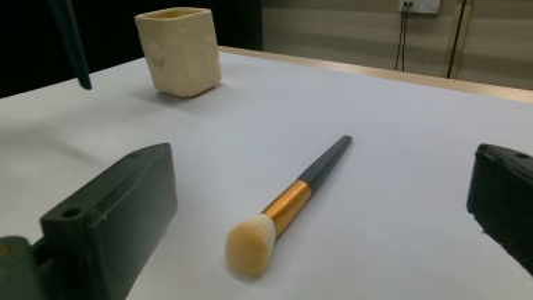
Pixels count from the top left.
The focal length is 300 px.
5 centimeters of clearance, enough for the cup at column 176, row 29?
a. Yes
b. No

b

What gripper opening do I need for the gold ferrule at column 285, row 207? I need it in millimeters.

19 millimeters

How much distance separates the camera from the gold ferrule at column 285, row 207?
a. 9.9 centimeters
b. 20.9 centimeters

b

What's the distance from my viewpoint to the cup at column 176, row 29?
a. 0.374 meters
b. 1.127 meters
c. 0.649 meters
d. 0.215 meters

a

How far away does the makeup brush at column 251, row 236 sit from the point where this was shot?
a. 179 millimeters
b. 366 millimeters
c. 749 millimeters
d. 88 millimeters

a

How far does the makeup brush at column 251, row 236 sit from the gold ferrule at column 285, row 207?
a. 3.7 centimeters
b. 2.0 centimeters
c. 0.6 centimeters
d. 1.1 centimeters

a

